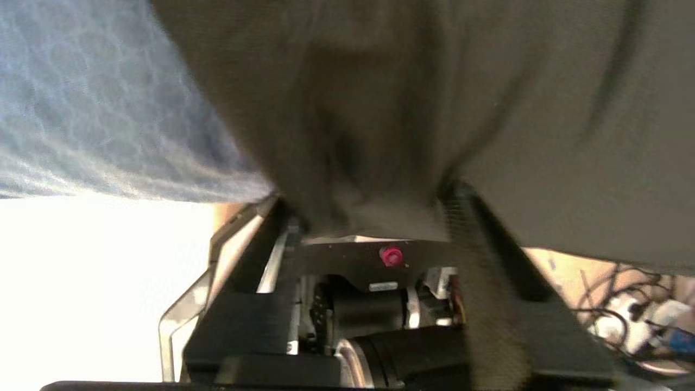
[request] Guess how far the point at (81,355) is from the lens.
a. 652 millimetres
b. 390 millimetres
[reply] a
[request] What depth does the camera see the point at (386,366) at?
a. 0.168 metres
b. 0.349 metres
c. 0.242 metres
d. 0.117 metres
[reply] b
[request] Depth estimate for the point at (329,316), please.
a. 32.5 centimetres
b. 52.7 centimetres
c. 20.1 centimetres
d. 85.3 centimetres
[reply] b
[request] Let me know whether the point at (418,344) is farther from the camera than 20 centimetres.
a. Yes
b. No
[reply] a
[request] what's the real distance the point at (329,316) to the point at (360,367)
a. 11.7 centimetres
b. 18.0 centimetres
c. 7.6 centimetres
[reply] b
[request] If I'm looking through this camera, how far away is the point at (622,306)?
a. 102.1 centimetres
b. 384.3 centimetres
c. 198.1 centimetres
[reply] a
